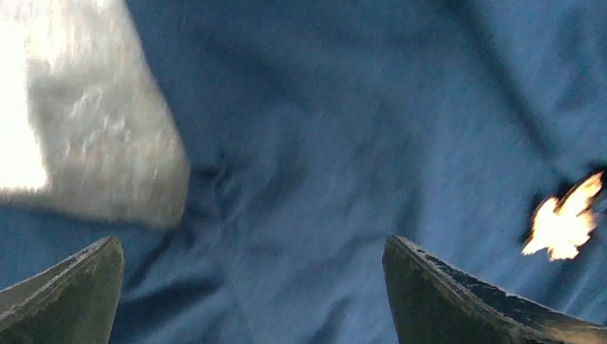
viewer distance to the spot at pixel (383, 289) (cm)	21.0
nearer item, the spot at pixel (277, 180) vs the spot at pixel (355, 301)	spot at pixel (277, 180)
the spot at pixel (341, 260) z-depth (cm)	19.6
